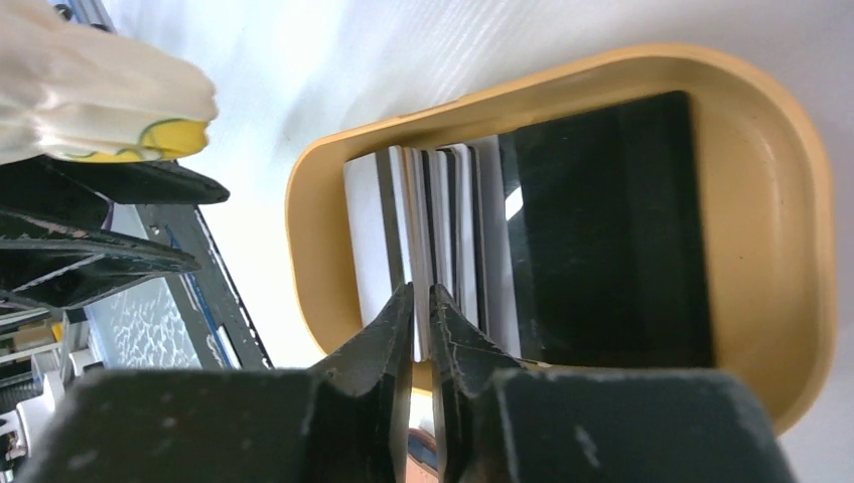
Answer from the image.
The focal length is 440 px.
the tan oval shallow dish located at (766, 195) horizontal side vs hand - right
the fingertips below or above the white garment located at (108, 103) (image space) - below
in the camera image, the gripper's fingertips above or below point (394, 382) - above
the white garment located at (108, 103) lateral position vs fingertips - 5.3 cm to the left
